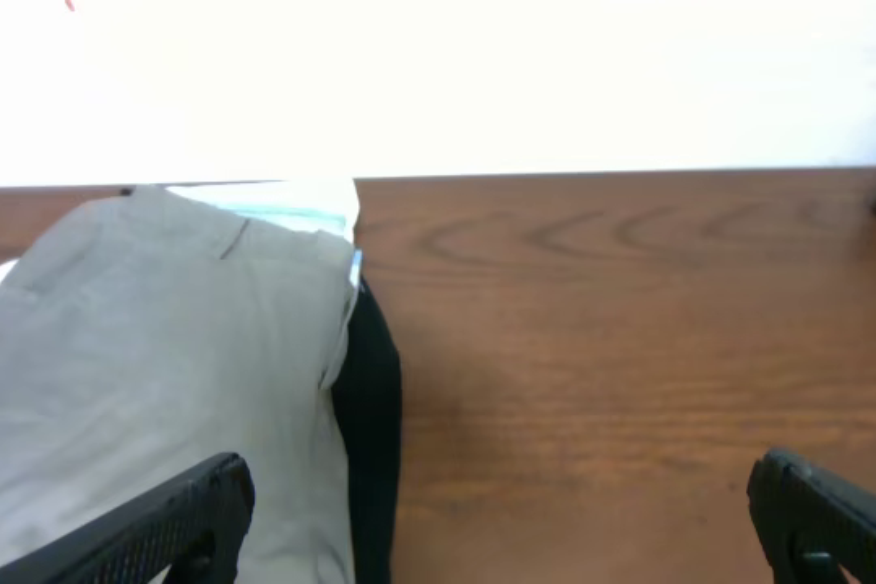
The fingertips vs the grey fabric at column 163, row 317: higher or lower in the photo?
Lower.
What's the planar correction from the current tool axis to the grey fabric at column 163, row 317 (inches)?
10.0 inches to the left / 4.5 inches down.
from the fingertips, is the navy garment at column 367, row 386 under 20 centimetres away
No.
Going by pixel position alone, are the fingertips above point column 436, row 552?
Yes.
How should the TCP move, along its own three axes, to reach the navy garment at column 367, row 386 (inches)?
4.0 inches to the left / 6.3 inches down / 9.7 inches forward.
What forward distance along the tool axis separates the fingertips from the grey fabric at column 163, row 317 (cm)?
Roughly 26.9 centimetres.
